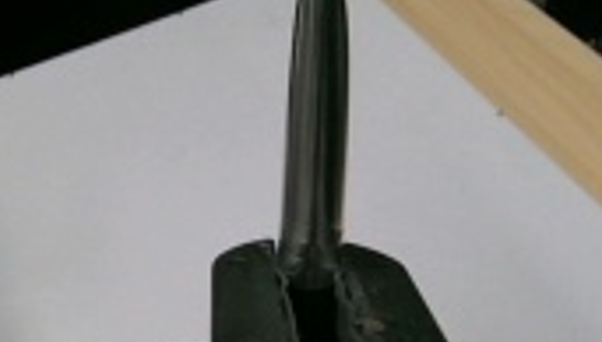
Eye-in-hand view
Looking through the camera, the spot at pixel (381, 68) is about 49.1cm away.
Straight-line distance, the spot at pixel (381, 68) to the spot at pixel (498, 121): 8.2cm.
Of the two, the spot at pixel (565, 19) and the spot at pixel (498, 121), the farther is the spot at pixel (565, 19).
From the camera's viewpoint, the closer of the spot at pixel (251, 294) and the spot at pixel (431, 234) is the spot at pixel (251, 294).
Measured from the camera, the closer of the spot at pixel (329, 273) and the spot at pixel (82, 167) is the spot at pixel (329, 273).
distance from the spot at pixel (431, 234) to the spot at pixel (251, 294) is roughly 31.0cm
